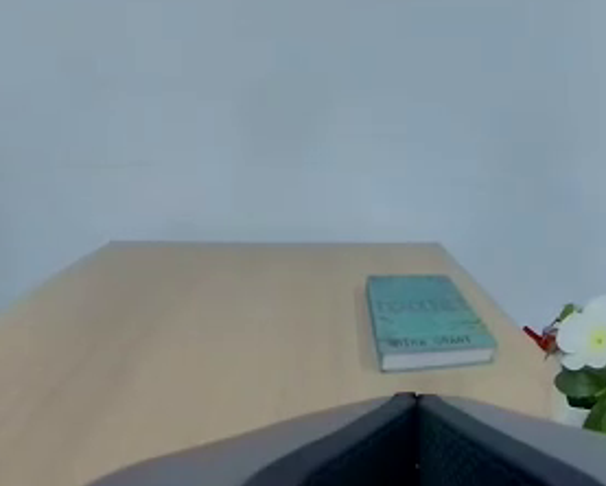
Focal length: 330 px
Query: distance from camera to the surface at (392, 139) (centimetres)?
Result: 88.0 cm, roughly.
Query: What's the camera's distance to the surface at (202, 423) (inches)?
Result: Maybe 14.0 in.
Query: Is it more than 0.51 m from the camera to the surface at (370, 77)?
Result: yep
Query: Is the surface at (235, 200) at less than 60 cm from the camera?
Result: nope
